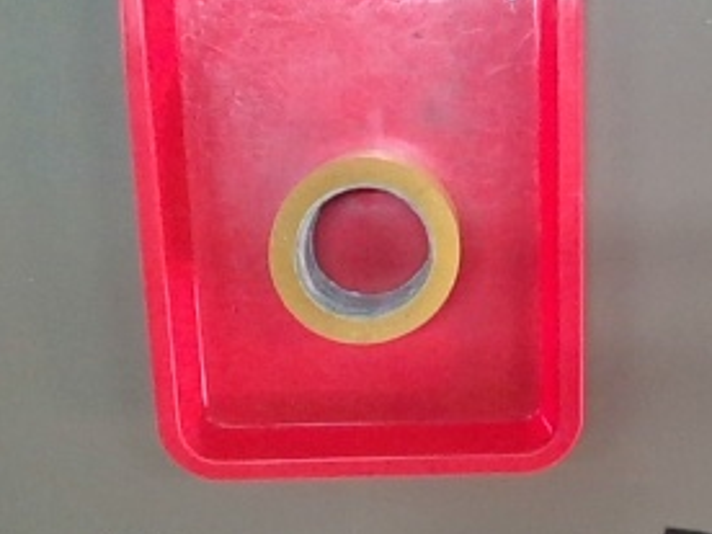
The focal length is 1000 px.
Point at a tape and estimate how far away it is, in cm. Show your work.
Position in the image: (331, 310)
Endpoints: (269, 250), (460, 250)
Size in the image = 460 - 269 = 191 px
True size: about 11.1 cm
Distance from the camera = focal length * true size / size in the image = 1000 * 11.1 / 191 = 58.1 cm
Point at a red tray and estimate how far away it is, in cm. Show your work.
Position in the image: (377, 73)
Endpoints: (140, 204), (581, 198)
Size in the image = sqrt((581 - 140)^2 + (204 - 198)^2) = 441 px
True size: about 26.4 cm
Distance from the camera = focal length * true size / size in the image = 1000 * 26.4 / 441 = 59.9 cm
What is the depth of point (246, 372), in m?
0.645
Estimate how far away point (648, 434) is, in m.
0.660
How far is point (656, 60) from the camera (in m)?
0.611
